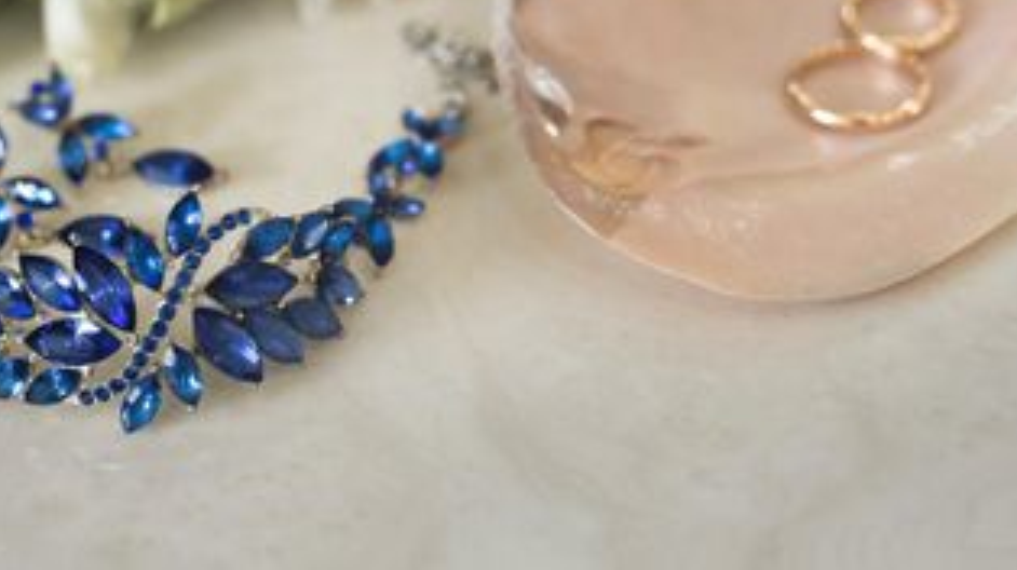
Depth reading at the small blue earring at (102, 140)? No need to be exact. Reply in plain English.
The z-distance from the camera to the small blue earring at (102, 140) is 47 centimetres.
